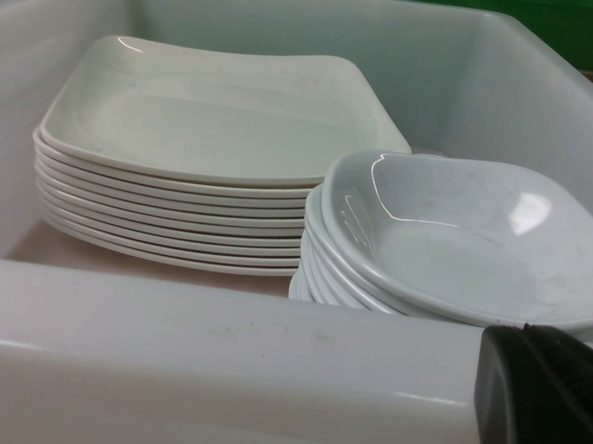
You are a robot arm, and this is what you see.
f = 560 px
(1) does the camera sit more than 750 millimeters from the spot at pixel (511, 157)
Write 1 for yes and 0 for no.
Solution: 0
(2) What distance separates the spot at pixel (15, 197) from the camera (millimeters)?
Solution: 375 millimeters
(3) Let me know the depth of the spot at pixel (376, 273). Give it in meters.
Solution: 0.184 meters
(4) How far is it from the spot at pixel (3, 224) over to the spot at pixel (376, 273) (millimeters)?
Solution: 280 millimeters
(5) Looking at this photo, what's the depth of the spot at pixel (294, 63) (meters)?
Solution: 0.515 meters
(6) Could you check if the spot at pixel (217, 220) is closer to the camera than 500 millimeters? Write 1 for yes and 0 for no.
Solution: 1
